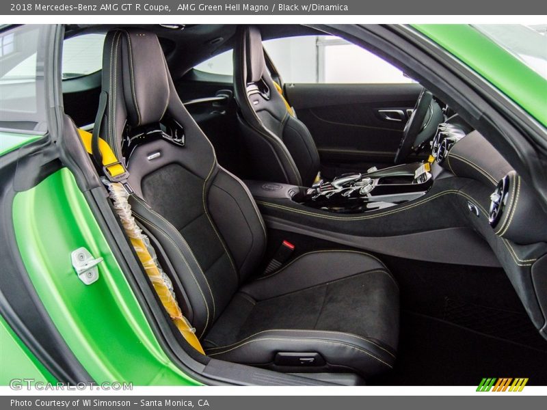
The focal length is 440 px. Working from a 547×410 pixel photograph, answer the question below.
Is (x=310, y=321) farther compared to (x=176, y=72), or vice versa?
(x=176, y=72)

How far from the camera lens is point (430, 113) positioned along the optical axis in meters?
1.89

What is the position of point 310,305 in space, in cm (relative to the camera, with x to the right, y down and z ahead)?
(12, 32, 143)

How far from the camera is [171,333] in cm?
106

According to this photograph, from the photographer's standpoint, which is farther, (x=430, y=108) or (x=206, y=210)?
(x=430, y=108)

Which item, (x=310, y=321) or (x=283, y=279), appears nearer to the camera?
(x=310, y=321)

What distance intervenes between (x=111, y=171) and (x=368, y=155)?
6.68 ft

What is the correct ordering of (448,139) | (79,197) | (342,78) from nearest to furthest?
1. (79,197)
2. (448,139)
3. (342,78)

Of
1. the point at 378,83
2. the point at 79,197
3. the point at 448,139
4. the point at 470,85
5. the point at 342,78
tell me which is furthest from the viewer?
the point at 342,78

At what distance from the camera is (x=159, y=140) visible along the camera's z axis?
137 centimetres

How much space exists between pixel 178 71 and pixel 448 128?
1.34 meters

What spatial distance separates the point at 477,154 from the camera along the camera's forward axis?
1208 millimetres

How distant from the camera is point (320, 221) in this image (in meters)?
1.69

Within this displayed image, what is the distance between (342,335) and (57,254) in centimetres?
73

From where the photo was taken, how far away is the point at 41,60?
94 centimetres

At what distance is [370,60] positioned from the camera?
10.5 ft

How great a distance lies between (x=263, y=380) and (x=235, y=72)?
60.2 inches

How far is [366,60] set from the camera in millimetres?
3393

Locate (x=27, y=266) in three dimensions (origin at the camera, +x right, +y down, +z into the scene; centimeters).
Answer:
(-49, 12, 88)

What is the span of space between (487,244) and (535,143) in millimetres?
727

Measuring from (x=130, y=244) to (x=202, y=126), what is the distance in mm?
1283

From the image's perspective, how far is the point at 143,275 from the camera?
102 cm

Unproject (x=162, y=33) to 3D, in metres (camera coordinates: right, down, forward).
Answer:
(-0.43, -0.67, 1.74)
